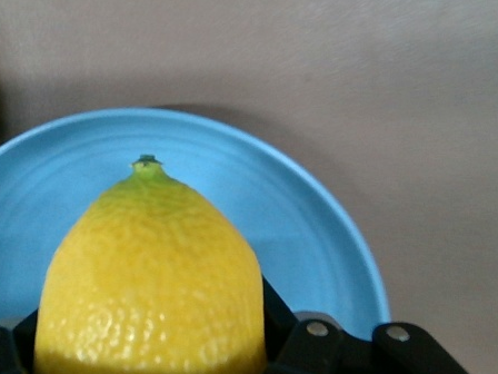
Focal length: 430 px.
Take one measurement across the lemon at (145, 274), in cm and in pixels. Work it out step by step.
True size ≈ 5.4 cm
Edge pixels: (47, 274), (260, 274)
Apparent size = 260 - 47 = 213 px
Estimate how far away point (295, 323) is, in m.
0.112
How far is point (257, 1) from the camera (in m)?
0.175
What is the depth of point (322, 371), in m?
0.088
